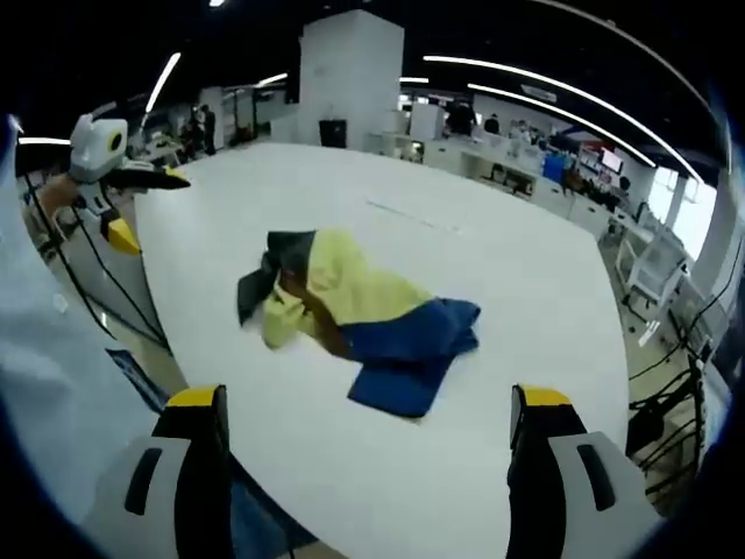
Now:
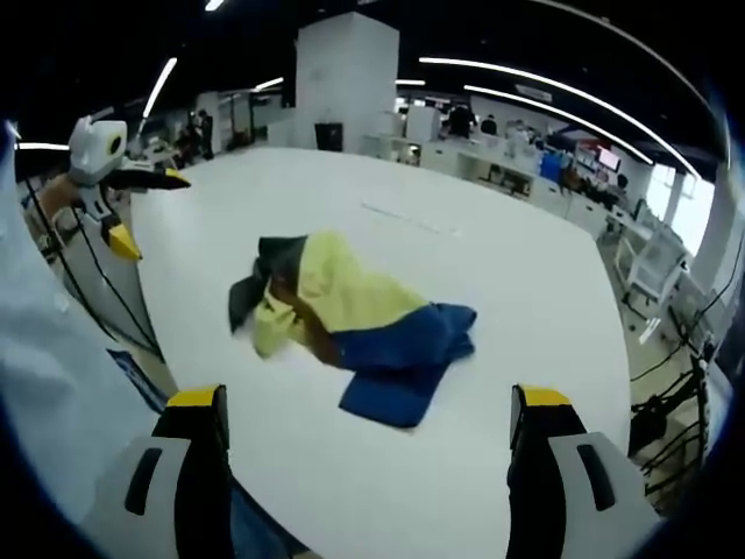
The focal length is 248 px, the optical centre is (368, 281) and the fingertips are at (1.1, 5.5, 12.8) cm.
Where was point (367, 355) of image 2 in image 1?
[375, 347]
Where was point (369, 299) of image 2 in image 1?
[377, 294]
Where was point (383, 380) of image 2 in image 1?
[391, 371]
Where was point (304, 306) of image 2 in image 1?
[313, 299]
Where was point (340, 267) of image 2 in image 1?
[349, 263]
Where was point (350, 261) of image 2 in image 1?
[359, 257]
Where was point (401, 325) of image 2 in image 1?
[408, 319]
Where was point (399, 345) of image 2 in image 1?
[406, 338]
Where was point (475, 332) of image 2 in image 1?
[478, 327]
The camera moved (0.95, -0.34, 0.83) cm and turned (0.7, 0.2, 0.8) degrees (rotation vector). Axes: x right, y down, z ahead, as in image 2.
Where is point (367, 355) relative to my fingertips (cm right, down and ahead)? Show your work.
Same point in image 1: (375, 347)
Lens distortion: small
Without the rotation = (375, 347) rotated by (-0.7, -0.2, -0.8) degrees = (375, 350)
Disparity in x = 375 - 367 = 8 px, too small to triangulate
Depth by eye ≈ 27.6 cm
Right of the camera ≈ -0.1 cm
Down from the camera ≈ 8.6 cm
From the fingertips = (right, down, depth) - fingertips = (-0.1, 8.6, 27.6) - (1.1, 5.5, 12.8) = (-1.2, 3.1, 14.8) cm
Between the fingers? no
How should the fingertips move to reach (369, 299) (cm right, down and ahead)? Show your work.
Same point in image 1: (377, 294)
Lens distortion: small
Without the rotation = (377, 294) rotated by (-0.7, -0.2, -0.8) degrees = (376, 297)
Disparity in x = 376 - 369 = 7 px, too small to triangulate
Depth by eye ≈ 31.0 cm
Right of the camera ≈ 0.2 cm
Down from the camera ≈ 2.4 cm
From the fingertips = (right, down, depth) - fingertips = (0.2, 2.4, 31.0) - (1.1, 5.5, 12.8) = (-0.9, -3.1, 18.2) cm
Between the fingers? no
